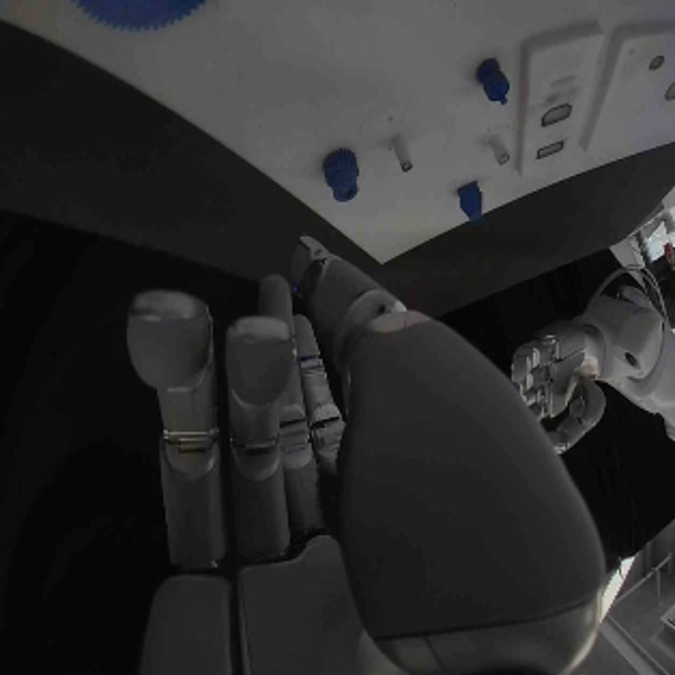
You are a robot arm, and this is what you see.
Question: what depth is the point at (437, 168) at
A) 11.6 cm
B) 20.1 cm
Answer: B) 20.1 cm

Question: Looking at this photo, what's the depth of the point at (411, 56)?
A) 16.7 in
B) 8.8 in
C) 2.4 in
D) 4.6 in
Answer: D) 4.6 in

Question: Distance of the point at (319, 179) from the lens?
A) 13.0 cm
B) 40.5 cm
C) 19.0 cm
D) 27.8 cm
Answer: C) 19.0 cm

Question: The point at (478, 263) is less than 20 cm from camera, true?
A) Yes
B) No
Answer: B) No

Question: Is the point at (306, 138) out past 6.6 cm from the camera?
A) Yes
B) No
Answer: A) Yes

